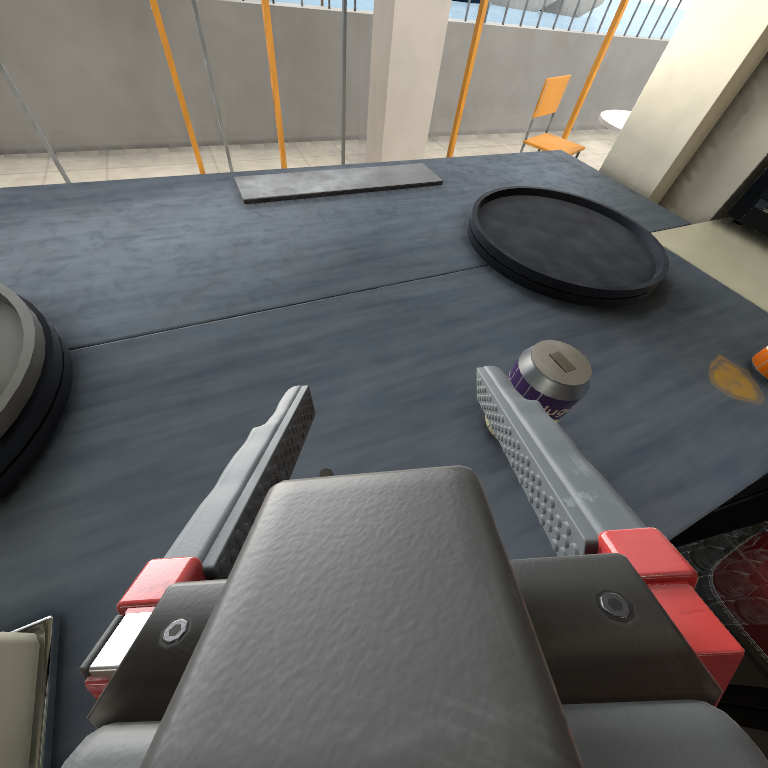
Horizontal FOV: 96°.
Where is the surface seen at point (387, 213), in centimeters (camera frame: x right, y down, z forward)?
(0.7, -33.8, 67.6)

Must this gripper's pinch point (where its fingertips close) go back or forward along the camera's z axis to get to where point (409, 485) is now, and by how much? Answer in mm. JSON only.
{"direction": "back", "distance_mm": 122}

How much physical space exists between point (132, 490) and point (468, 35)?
190.36 inches

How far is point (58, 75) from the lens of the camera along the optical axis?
250.4cm

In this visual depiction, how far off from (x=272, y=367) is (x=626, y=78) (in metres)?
6.627

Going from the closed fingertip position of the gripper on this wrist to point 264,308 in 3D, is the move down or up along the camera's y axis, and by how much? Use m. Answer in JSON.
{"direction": "up", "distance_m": 0.109}

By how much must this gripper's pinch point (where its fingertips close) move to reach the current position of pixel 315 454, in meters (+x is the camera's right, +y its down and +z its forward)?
(-0.075, 0.069, 0.181)

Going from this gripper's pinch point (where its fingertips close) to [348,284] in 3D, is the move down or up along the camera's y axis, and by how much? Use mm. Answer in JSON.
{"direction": "up", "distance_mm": 157}

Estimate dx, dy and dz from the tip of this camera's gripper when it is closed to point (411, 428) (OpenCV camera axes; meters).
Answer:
(0.026, 0.046, 0.212)

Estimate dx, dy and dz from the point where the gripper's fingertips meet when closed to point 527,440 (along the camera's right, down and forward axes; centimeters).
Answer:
(4.0, 1.4, -6.3)

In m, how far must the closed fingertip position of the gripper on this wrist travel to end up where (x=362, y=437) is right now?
0.208

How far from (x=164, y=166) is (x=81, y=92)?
26.93 inches

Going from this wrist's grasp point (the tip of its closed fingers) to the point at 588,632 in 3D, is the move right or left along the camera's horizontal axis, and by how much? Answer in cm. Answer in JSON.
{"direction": "right", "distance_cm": 2.4}

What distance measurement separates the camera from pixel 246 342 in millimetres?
432

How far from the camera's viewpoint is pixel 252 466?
0.358 ft

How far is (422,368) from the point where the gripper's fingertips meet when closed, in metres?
0.273

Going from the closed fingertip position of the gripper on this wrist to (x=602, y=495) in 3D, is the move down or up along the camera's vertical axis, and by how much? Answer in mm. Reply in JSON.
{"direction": "down", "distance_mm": 23}

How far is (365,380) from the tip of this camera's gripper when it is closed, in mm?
248

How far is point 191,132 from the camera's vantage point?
225.3 centimetres

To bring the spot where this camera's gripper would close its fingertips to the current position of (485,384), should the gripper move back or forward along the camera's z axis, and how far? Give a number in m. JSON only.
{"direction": "back", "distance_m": 0.021}
